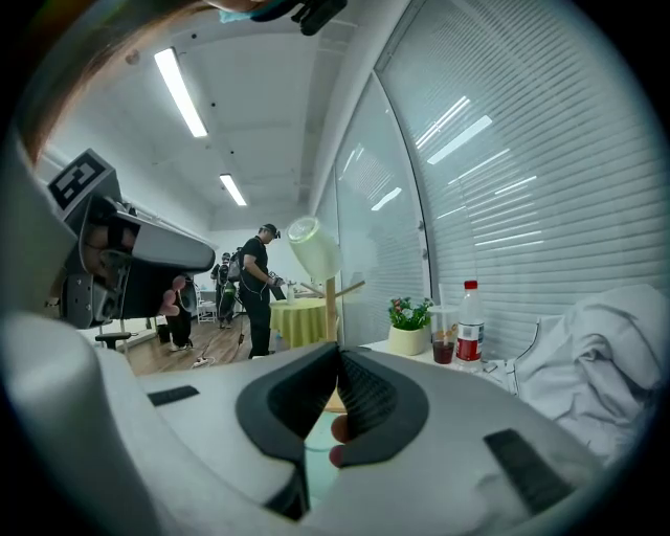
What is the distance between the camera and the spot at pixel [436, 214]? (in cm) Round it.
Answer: I'd estimate 50 centimeters.
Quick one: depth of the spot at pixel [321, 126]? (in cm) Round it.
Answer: Looks like 211 centimeters.
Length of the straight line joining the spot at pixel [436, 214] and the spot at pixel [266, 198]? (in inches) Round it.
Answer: Roughly 181 inches.
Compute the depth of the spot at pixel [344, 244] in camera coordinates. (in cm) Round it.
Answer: Estimated at 146 centimeters.
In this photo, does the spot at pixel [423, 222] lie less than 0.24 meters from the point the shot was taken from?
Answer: No
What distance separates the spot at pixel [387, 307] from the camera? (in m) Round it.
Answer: 0.81 meters.
